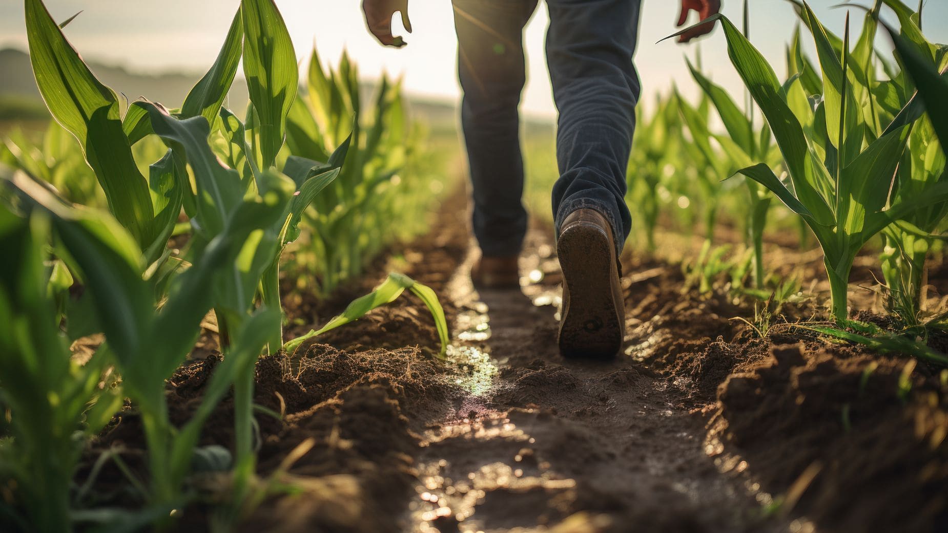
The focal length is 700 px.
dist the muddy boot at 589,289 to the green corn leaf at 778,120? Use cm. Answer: 41.1 cm
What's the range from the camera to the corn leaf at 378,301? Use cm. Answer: 106.5 cm
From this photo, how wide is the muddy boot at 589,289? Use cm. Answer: 9.7 cm
